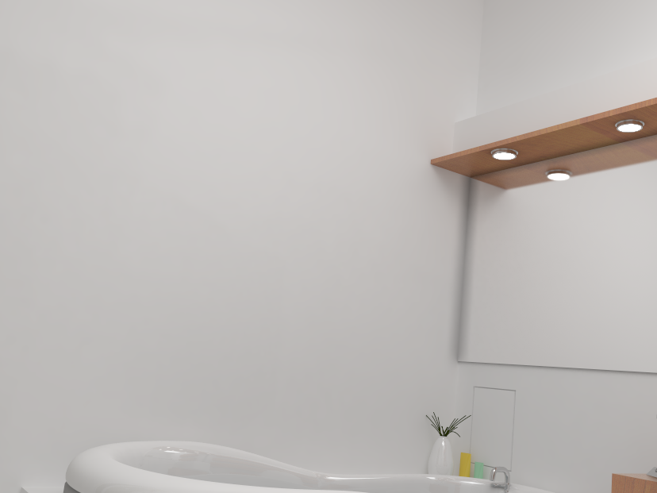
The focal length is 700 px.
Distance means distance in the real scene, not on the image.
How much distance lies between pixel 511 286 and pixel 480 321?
8.9 inches

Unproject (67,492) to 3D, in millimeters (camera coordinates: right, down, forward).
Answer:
(-659, 620, 1757)

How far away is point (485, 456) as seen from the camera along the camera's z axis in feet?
9.94

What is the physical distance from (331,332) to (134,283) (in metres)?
0.85

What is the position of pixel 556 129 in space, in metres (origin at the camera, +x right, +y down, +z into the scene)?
(0.87, -0.45, 2.71)

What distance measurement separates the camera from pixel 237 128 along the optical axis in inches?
106

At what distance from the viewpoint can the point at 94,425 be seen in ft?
7.50

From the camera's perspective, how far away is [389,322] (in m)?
3.04

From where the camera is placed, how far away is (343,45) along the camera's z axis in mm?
3034

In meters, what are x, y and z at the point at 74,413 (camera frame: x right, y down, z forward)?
(-0.82, 0.54, 2.25)

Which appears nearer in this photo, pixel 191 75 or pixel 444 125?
pixel 191 75

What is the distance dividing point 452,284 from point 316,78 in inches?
44.6

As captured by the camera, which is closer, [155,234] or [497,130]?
[155,234]

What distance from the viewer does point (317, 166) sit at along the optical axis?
2899 millimetres

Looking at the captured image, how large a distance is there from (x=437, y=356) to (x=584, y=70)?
1.39 m

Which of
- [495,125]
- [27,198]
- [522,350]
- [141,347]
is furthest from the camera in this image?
[495,125]

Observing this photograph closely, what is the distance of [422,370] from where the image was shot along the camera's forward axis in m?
3.13

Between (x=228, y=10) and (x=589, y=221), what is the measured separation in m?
1.64

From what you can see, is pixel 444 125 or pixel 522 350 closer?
pixel 522 350

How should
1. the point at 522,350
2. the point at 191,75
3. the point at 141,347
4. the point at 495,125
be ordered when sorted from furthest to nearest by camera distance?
the point at 495,125
the point at 522,350
the point at 191,75
the point at 141,347

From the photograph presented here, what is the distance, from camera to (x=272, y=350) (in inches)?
106

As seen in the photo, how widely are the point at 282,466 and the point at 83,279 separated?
3.07ft

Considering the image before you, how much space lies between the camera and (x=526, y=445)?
2.87 m
